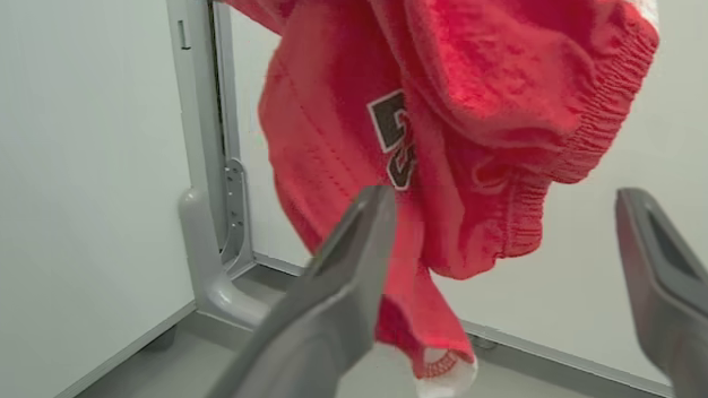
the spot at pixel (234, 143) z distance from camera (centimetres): 90.8
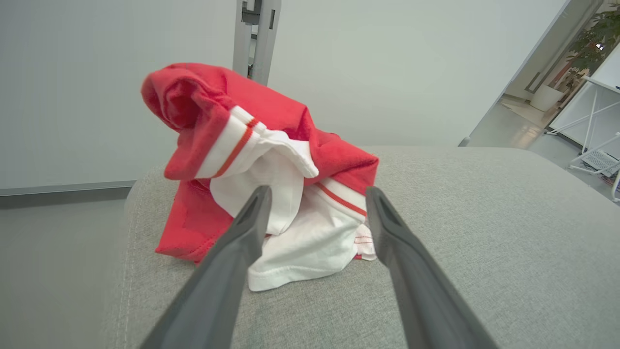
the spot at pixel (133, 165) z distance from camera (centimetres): 56.7
